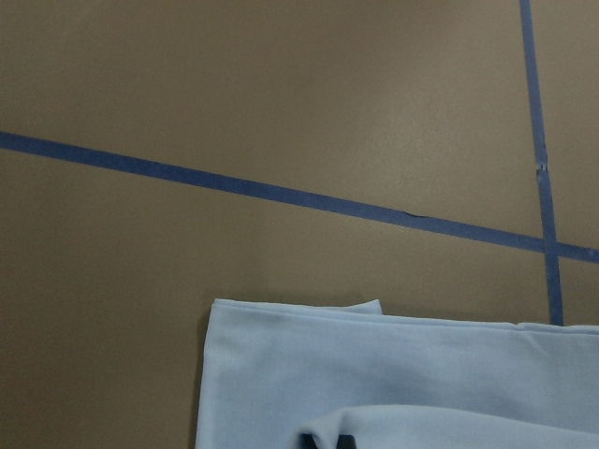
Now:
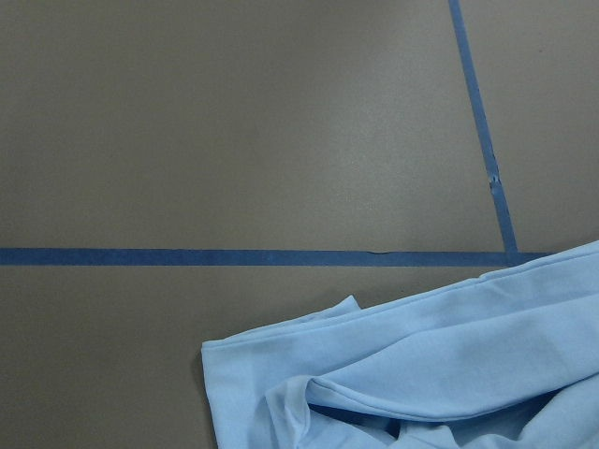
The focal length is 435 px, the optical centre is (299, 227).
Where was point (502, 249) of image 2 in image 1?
[540, 235]
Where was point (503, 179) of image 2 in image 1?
[551, 168]
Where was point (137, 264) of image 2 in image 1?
[175, 180]
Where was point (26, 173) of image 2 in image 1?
[84, 78]
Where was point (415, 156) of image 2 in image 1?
[465, 130]
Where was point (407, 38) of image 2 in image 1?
[473, 19]
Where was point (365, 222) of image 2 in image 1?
[406, 183]
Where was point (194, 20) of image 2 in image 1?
out of view
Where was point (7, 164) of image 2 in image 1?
[68, 66]
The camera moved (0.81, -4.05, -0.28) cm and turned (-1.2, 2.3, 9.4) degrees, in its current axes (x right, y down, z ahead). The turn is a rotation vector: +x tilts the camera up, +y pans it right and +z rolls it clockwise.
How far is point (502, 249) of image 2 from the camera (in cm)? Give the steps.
Match in image 1: (540, 235)
Lens distortion: small
With the camera's turn undone = (540, 235) rotated by (1.2, -2.3, -9.4) degrees = (515, 189)
Parallax in y = 189 - 249 = -60 px
Pixels from centre = 189 - 227 = -38 px
Depth = (focal length · move down - pixels from centre · move ahead) / parallax = (435 · (-4.05) - (-38) · (-0.28)) / (-60) = (-1761.75 - 10.64) / (-60) = -1772.39 / (-60) = 29.5 cm
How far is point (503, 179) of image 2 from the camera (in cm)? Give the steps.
Match in image 1: (551, 168)
Lens distortion: small
With the camera's turn undone = (551, 168) rotated by (1.2, -2.3, -9.4) degrees = (516, 122)
Parallax in y = 122 - 179 = -57 px
Pixels from centre = 122 - 227 = -105 px
Depth = (focal length · move down - pixels from centre · move ahead) / parallax = (435 · (-4.05) - (-105) · (-0.28)) / (-57) = (-1761.75 - 29.4) / (-57) = -1791.15 / (-57) = 31.4 cm
